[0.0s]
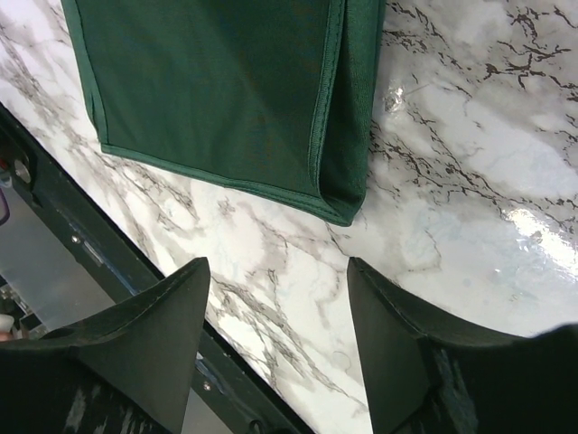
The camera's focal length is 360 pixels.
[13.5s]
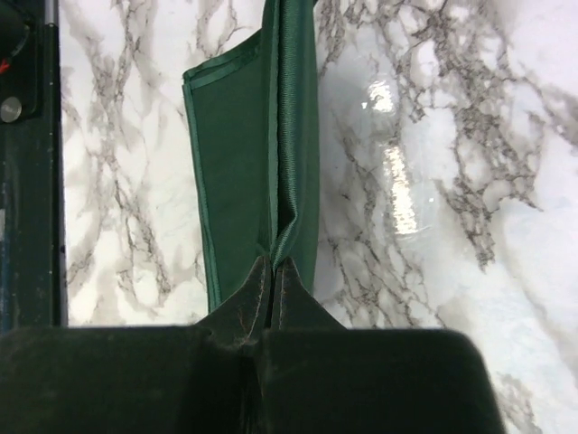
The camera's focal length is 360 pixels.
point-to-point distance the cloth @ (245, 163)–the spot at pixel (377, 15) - 16.9 cm
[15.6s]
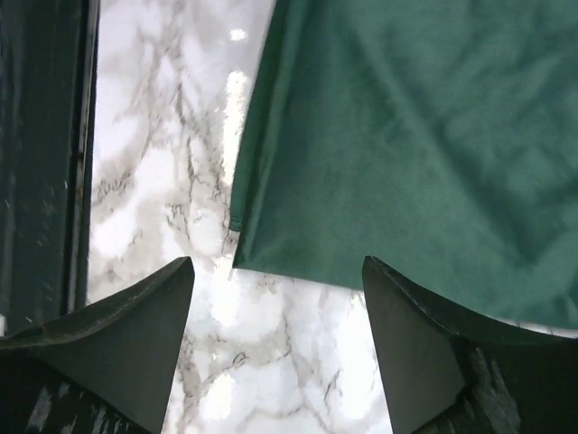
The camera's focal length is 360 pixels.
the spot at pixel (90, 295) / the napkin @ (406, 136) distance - 26.6 cm
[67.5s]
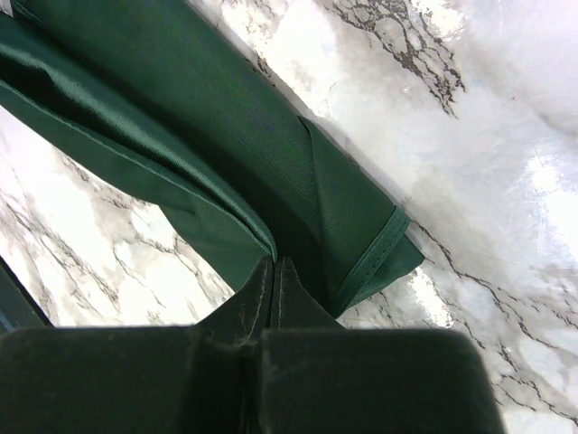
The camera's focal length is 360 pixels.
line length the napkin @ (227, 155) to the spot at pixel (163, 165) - 3.3 cm
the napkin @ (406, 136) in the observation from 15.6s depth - 24.6 cm
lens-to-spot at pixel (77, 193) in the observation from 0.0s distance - 39.4 cm
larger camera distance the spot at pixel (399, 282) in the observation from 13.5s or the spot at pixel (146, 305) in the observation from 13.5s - The spot at pixel (146, 305) in the observation from 13.5s
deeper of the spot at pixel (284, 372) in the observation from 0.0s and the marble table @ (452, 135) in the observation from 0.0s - The spot at pixel (284, 372) in the observation from 0.0s
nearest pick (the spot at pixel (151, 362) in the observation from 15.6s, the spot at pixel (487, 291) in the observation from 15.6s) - The spot at pixel (151, 362) in the observation from 15.6s
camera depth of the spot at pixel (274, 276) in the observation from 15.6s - 26.0 cm
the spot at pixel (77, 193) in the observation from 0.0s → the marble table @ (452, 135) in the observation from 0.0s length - 39.2 cm
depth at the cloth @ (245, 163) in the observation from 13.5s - 29.7 cm
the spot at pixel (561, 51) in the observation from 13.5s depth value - 25.8 cm
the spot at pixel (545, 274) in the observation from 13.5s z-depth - 24.4 cm
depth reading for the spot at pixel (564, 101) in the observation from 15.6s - 23.8 cm
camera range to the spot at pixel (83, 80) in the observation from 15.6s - 27.1 cm
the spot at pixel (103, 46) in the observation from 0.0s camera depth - 25.4 cm
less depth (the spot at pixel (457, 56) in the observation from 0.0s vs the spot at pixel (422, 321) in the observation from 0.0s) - The spot at pixel (422, 321) in the observation from 0.0s
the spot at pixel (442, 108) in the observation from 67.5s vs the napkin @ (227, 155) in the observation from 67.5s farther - The napkin @ (227, 155) in the observation from 67.5s
